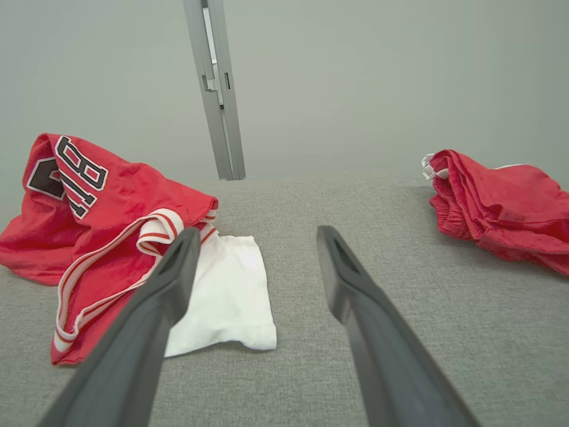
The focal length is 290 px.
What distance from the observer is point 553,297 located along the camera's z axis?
9.54 inches

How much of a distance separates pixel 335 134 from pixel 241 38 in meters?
0.305

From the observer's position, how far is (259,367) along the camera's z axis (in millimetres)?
196

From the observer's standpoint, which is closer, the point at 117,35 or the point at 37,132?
the point at 117,35

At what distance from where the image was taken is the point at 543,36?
62.6 cm

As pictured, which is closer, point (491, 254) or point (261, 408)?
point (261, 408)

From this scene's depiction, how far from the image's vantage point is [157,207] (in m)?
0.269

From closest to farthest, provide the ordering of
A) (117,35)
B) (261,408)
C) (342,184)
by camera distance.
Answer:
1. (261,408)
2. (342,184)
3. (117,35)

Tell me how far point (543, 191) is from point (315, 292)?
0.277 m

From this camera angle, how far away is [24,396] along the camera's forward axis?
0.584 feet

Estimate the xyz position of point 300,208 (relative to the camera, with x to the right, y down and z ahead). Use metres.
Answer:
(0.019, -0.006, 0.365)

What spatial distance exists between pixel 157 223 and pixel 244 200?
161 mm

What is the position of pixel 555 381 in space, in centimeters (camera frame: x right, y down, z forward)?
(16.6, 10.3, 18.9)

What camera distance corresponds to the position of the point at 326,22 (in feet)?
1.994

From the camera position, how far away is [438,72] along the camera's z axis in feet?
2.171

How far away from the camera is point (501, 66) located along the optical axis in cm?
65.6

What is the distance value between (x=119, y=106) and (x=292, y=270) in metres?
0.667

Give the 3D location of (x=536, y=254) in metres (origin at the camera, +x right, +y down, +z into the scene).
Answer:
(0.203, 0.033, 0.256)

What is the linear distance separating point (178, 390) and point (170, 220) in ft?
0.422

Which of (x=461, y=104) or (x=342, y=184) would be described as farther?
(x=461, y=104)

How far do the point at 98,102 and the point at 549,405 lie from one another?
0.881 meters

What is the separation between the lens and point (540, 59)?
0.648 m

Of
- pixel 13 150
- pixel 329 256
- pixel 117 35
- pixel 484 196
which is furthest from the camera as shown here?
pixel 13 150
